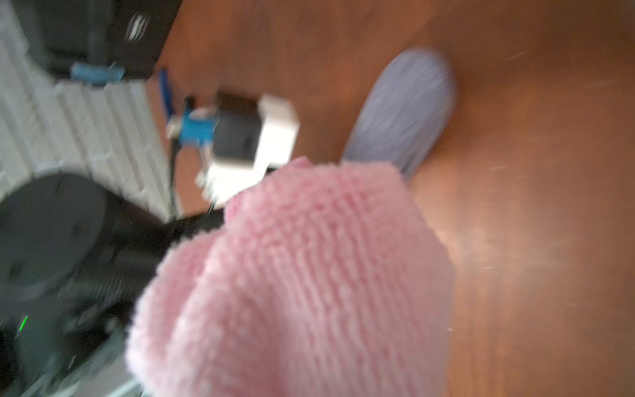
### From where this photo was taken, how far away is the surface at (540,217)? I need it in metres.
Looks like 0.145 m.

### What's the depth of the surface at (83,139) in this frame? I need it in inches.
About 23.0 in from the camera.

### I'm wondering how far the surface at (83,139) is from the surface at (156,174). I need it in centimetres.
About 18.4 cm, straight-line.

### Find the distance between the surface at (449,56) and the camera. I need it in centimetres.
Roughly 15.1 cm.

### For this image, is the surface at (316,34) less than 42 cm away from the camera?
Yes

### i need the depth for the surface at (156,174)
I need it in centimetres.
Looks like 72.3 cm.

